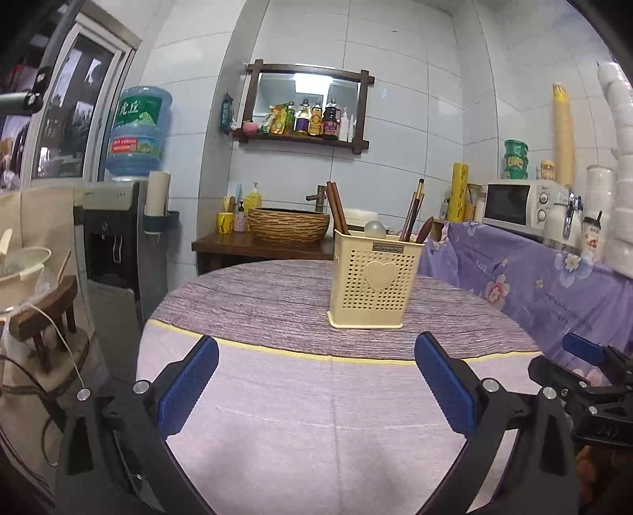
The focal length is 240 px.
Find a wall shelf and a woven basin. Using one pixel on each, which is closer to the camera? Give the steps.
Wall shelf: at (305, 139), depth ≈ 122.0 cm
Woven basin: at (289, 224), depth ≈ 97.0 cm
Depths: 97.0 < 122.0
Closer: woven basin
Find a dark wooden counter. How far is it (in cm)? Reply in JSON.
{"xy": [245, 248], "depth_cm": 94.5}
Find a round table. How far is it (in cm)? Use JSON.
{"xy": [277, 416], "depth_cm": 20.5}
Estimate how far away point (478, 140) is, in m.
1.136
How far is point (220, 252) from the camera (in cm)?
94.5
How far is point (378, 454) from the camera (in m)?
0.165
